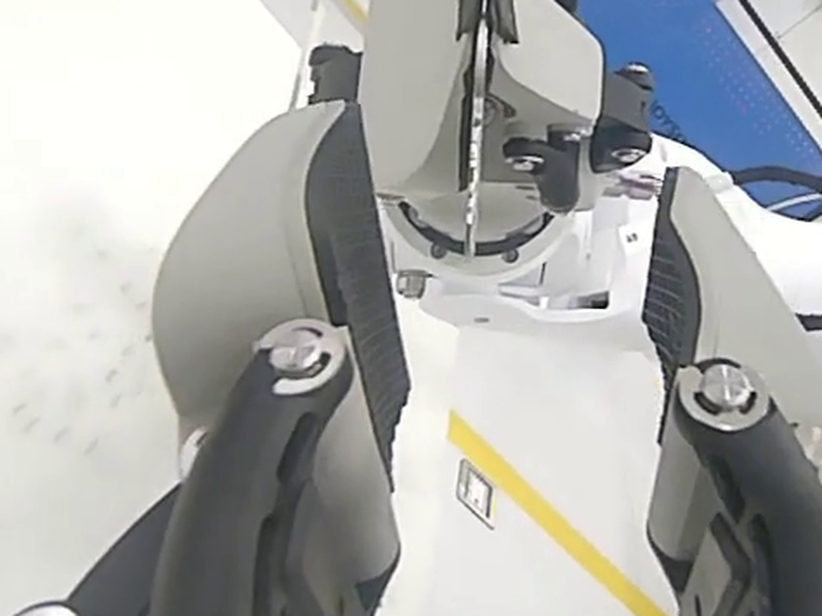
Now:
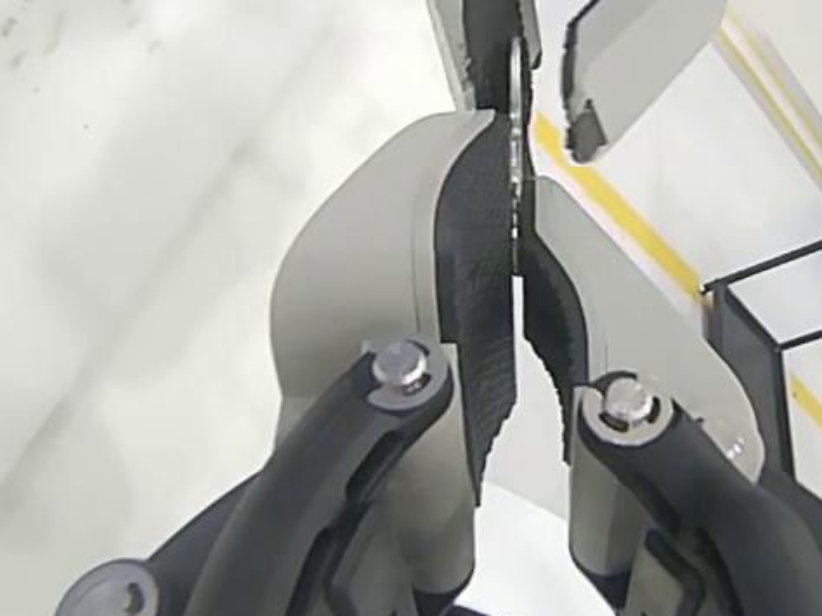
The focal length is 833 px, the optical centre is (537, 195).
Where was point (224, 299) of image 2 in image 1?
hidden
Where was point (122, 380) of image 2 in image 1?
out of view
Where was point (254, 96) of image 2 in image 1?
hidden
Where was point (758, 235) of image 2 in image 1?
hidden
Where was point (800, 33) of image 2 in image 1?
hidden
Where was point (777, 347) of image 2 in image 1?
out of view
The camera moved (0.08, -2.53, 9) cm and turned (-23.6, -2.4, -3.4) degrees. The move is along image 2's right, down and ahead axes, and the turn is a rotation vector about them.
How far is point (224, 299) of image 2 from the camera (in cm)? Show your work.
Match in image 1: hidden, so can't triangulate
Depth ~ 26.7 cm
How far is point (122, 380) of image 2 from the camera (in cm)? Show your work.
Match in image 1: out of view, so can't triangulate
Depth ~ 22.8 cm
